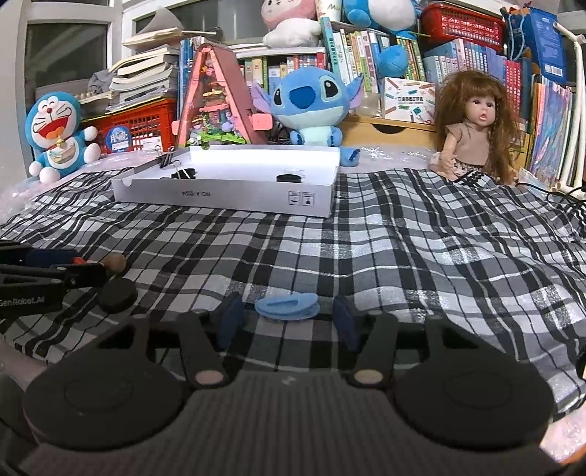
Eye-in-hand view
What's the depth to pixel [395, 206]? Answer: approximately 28.4cm
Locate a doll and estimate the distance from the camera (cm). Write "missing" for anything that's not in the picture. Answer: [472, 128], 40.5cm
